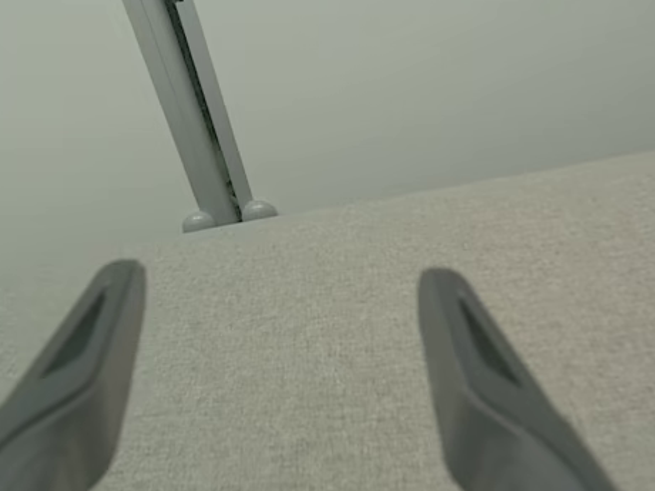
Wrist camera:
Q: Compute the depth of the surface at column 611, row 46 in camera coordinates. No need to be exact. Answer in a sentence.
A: I'd say 0.65 m.
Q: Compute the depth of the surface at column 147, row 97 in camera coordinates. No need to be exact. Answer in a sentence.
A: I'd say 0.70 m.
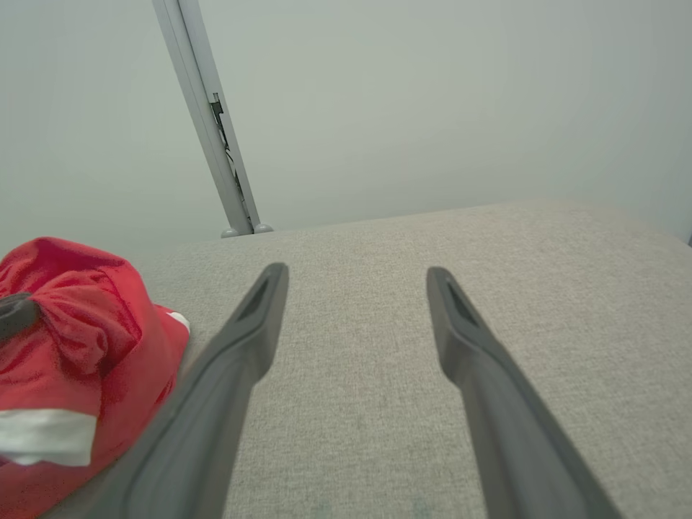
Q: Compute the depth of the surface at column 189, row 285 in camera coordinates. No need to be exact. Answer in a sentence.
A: I'd say 0.34 m.
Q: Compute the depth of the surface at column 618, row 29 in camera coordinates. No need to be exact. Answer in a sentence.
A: I'd say 0.53 m.
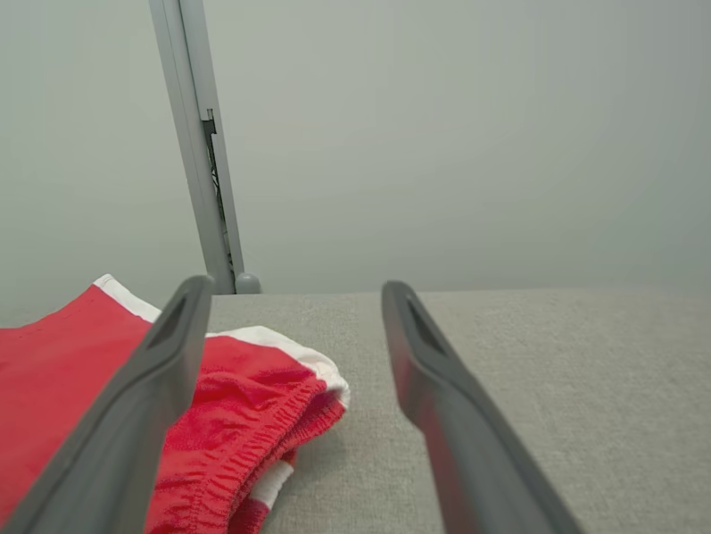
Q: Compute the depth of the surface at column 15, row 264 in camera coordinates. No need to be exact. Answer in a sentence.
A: I'd say 0.67 m.
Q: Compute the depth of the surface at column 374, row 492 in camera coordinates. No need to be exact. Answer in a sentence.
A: I'd say 0.21 m.
